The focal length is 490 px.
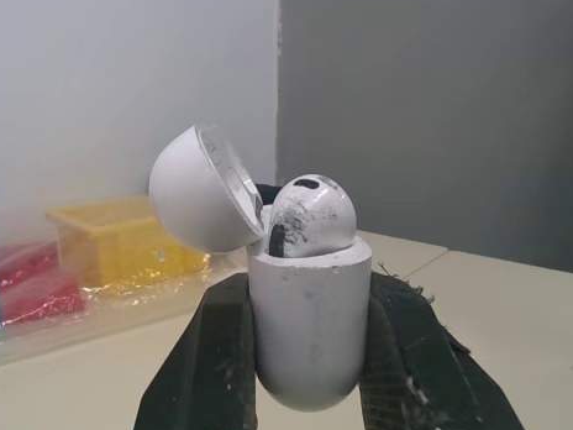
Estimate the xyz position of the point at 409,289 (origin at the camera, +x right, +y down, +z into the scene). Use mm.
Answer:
(21, 13, 81)

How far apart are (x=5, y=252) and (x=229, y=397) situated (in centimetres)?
52.4

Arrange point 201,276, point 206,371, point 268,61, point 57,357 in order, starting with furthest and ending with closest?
1. point 268,61
2. point 201,276
3. point 57,357
4. point 206,371

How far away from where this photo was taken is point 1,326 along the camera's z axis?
0.382m

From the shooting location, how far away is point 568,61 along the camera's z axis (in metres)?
0.893

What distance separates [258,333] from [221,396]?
0.065ft

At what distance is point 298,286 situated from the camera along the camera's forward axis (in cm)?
7.3

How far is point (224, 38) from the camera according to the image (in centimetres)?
84.6

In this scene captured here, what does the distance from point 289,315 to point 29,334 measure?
1.257 feet

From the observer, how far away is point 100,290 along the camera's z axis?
453 mm

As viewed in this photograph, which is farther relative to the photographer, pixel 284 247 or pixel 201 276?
pixel 201 276

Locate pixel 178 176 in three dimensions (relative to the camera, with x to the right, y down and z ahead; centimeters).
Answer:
(-1.6, -0.6, 7.3)

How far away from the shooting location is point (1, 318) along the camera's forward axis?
39.0 cm

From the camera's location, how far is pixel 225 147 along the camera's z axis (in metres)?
0.080

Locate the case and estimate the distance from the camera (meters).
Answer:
(309, 321), 0.074 meters

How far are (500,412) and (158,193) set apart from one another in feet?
0.188

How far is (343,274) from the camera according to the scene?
0.073 m

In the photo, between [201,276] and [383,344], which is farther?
[201,276]
